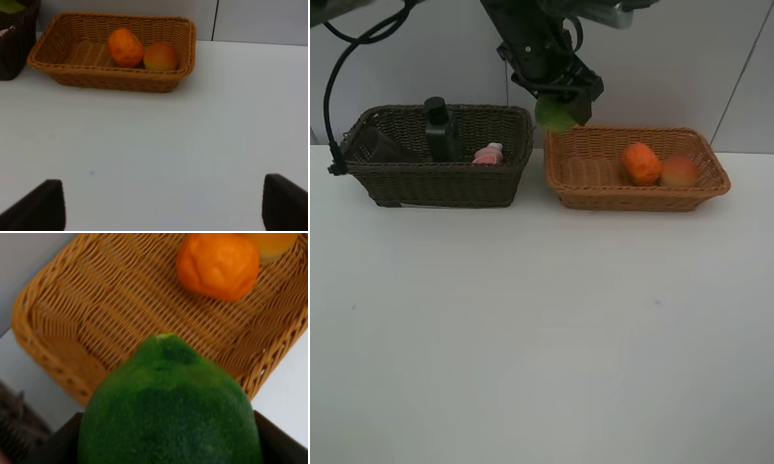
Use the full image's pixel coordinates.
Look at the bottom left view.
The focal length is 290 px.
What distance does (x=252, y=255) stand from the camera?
218 mm

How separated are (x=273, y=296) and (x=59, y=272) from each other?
0.659 feet

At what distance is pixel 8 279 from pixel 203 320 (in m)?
0.191

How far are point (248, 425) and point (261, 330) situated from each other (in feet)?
0.612

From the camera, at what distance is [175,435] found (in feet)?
0.251

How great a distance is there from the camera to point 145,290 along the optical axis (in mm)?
292

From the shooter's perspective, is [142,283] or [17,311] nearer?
[17,311]

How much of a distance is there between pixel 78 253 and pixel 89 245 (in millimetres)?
14

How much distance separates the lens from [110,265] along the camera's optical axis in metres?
0.279

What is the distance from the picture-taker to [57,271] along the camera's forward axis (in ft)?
0.780

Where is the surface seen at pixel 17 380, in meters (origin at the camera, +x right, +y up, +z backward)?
(-0.132, -0.028, -0.280)

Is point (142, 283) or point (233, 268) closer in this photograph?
point (233, 268)

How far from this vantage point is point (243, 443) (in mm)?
83

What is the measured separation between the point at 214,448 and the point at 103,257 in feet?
0.761

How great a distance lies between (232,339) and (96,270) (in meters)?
0.144

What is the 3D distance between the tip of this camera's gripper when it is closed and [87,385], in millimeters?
108

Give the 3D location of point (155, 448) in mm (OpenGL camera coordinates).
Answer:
(0, -25, -75)

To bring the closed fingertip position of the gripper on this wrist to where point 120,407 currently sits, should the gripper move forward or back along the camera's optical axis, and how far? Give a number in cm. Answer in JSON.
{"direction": "back", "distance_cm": 4.1}

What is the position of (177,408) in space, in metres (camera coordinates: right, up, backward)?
(0.005, -0.016, -0.079)

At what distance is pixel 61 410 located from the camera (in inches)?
10.80

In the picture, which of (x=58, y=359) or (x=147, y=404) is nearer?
(x=147, y=404)

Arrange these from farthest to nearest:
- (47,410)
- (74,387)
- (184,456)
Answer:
(47,410)
(74,387)
(184,456)

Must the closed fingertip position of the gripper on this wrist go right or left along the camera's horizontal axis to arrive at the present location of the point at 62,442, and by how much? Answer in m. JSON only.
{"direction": "left", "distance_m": 0.034}

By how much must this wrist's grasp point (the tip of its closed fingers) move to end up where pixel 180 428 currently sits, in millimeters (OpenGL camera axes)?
(3, 9, 47)

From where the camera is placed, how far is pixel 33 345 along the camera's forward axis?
0.716ft

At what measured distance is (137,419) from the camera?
79 millimetres

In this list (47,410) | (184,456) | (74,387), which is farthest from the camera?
(47,410)
